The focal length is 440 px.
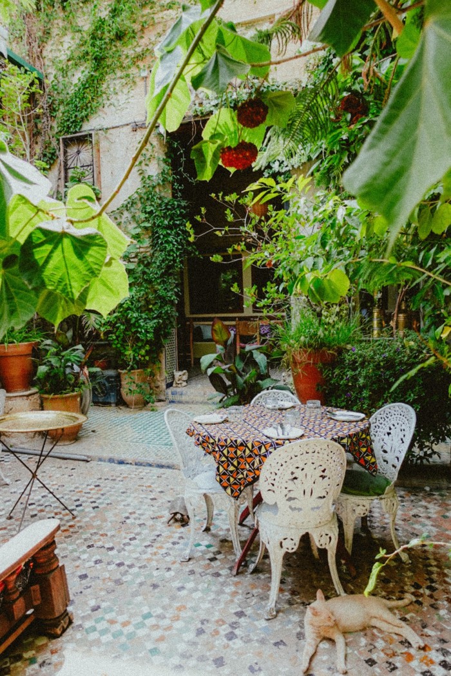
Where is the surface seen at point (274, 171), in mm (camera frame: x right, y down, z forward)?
(715, -2418, 6383)

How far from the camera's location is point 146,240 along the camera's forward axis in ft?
22.2

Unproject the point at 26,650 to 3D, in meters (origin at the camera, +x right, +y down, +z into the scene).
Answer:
(-0.99, 1.56, 2.19)

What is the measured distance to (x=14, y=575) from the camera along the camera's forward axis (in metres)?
2.10

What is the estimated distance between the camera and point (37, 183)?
38 centimetres

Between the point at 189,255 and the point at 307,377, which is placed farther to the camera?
the point at 189,255

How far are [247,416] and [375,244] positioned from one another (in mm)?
1677

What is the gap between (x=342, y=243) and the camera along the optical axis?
2.42 meters

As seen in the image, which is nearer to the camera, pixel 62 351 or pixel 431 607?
pixel 431 607

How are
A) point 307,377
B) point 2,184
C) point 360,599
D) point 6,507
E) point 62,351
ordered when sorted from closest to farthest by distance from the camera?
point 2,184 < point 360,599 < point 6,507 < point 307,377 < point 62,351

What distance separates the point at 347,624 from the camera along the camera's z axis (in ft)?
7.01

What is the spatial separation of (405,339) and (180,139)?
520 cm

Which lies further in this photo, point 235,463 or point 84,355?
point 84,355

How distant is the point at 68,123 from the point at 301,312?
17.1 feet

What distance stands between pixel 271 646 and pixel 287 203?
21.6 ft

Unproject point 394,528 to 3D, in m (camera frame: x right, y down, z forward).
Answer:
(1.16, 1.32, 3.03)

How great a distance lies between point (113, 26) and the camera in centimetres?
686

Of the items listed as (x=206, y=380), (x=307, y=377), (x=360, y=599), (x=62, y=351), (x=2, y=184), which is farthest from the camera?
(x=206, y=380)

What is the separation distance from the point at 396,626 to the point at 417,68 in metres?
2.56

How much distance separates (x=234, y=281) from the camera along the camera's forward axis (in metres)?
9.06

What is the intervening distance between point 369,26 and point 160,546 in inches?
125

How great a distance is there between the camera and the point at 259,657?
206 centimetres

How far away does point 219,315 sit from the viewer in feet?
29.6
